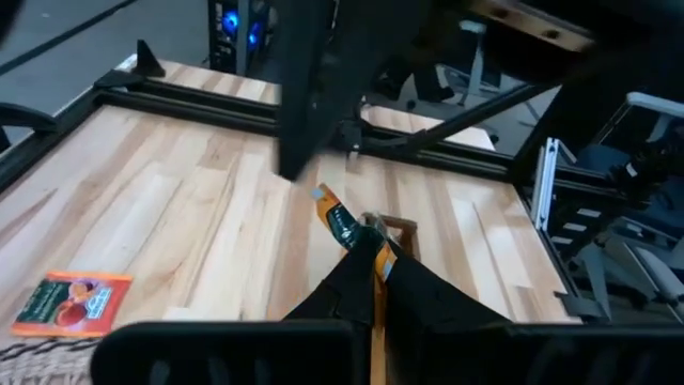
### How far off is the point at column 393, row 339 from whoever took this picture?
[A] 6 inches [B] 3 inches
B

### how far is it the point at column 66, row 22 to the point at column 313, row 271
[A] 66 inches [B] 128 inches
B

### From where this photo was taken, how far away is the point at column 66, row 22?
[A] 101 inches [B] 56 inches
A

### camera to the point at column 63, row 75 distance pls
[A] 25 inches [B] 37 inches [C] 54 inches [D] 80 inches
D

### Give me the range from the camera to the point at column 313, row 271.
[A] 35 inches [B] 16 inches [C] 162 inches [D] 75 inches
B

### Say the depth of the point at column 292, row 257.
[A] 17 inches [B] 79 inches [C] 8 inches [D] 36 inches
A

